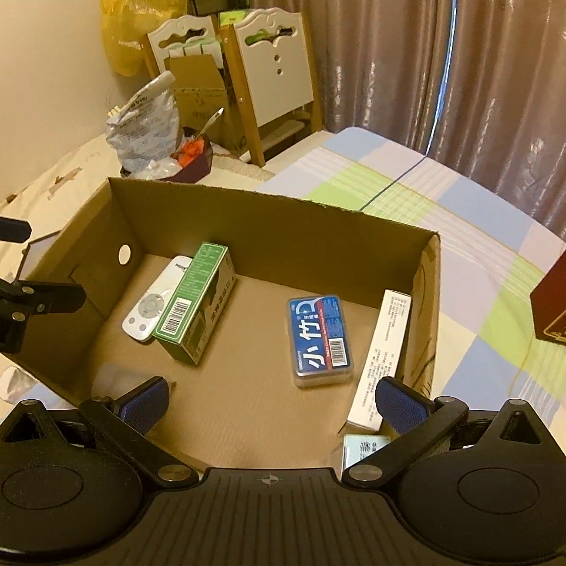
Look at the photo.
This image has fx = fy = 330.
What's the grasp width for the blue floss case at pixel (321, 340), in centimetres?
Around 5.1 cm across.
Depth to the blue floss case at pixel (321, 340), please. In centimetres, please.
Maybe 29.5 cm.
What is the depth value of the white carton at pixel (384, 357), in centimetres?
Maybe 23.9 cm.
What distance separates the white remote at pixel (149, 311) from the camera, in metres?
0.345 m or so.
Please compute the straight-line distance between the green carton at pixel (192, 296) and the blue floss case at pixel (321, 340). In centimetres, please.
Roughly 12.7 cm in a straight line.
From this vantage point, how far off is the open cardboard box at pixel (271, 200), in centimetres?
It's about 26.7 cm away.
